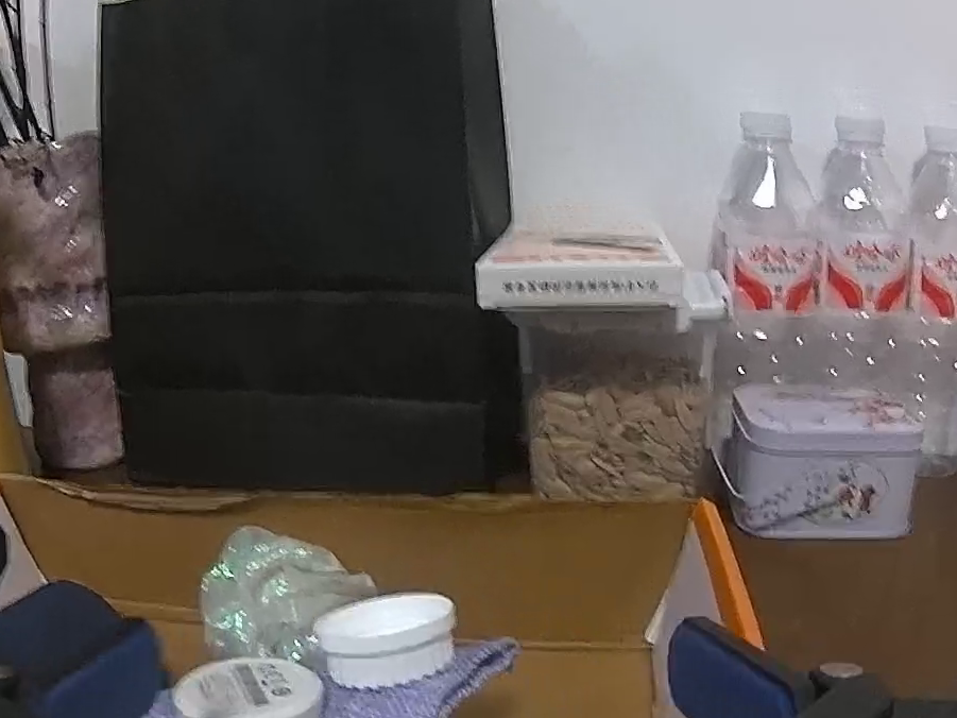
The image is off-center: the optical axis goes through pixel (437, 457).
Question: how far is the white jar from the camera along each axis (x right, y up, z forward)? give three numbers in cm.
Answer: [-0.9, -5.7, 21.3]

